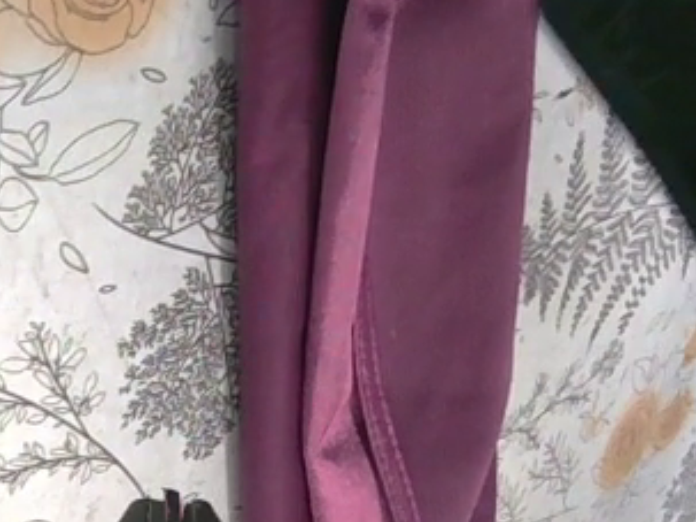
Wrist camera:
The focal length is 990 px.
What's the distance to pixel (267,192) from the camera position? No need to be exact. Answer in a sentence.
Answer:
The range from the camera to pixel (267,192) is 203 millimetres.
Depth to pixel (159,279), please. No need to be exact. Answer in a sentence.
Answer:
The camera is separated from pixel (159,279) by 203 millimetres.
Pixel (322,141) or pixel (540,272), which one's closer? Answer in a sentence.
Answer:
Between pixel (540,272) and pixel (322,141), the one closer to the camera is pixel (322,141).
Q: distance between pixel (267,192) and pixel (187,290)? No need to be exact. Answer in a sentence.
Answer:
The real-world distance between pixel (267,192) and pixel (187,290) is approximately 28 millimetres.
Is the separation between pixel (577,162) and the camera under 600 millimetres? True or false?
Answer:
True
